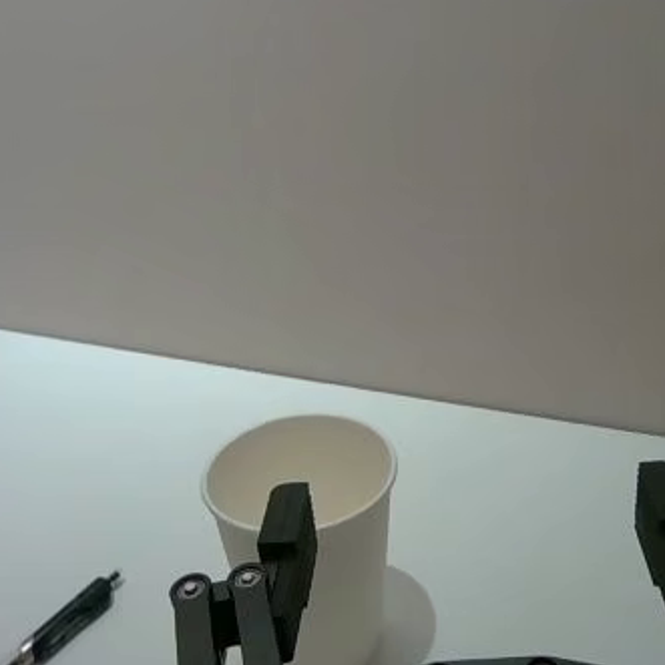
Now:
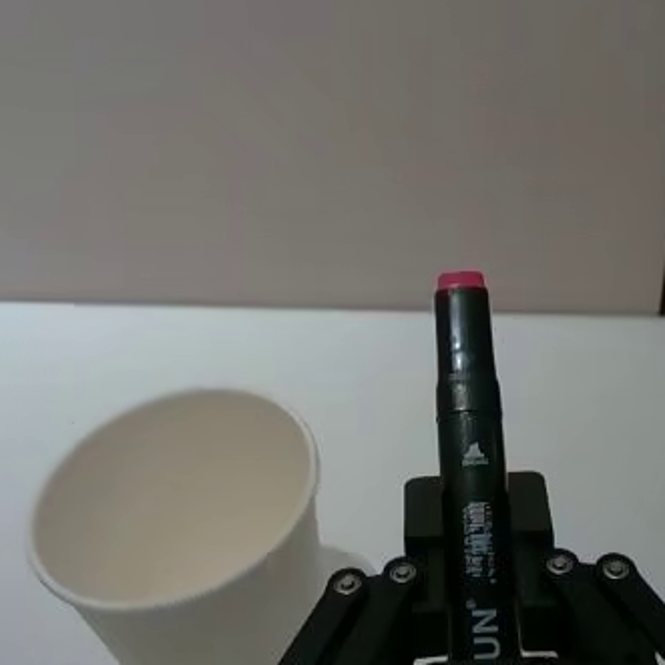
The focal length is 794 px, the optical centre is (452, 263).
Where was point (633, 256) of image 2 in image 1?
out of view
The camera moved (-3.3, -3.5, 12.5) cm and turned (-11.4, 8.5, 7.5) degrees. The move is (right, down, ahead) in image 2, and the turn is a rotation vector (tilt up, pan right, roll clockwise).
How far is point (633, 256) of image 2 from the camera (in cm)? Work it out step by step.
Same point in image 1: out of view, so can't triangulate
Estimated depth: about 50.6 cm
